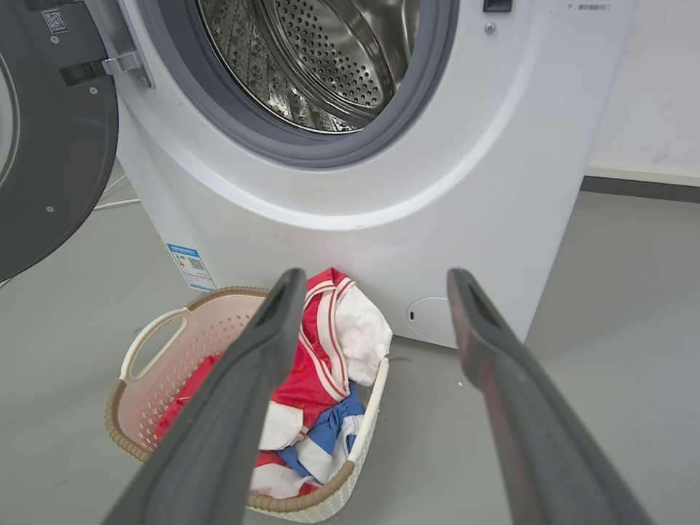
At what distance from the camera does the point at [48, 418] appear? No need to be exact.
The camera is separated from the point at [48, 418] by 58 cm.
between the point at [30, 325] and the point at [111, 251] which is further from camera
Comparing the point at [30, 325] with the point at [111, 251], the object at greater depth is the point at [111, 251].
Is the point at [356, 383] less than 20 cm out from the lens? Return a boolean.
False
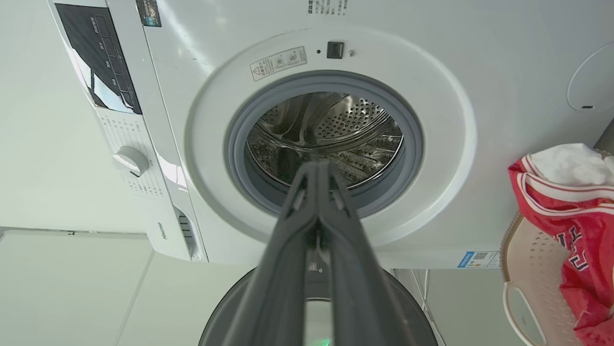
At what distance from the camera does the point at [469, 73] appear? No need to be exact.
The camera is separated from the point at [469, 73] by 41 cm.
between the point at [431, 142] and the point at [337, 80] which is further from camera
Comparing the point at [431, 142] with the point at [337, 80], the object at greater depth is the point at [431, 142].
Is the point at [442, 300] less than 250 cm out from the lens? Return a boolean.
True
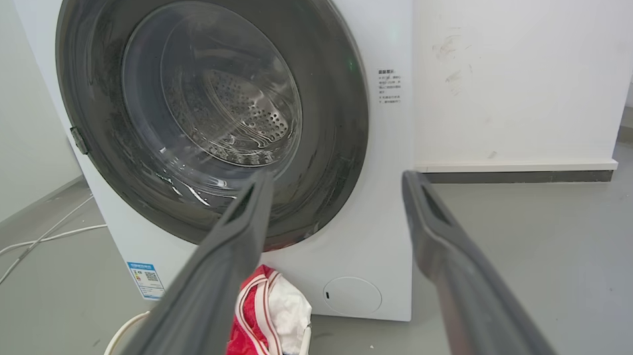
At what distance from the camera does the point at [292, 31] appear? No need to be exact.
The camera is separated from the point at [292, 31] by 39 cm.
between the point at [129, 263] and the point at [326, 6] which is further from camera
Comparing the point at [129, 263] with the point at [326, 6], the object at greater depth is the point at [129, 263].
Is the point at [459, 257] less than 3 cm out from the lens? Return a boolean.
False
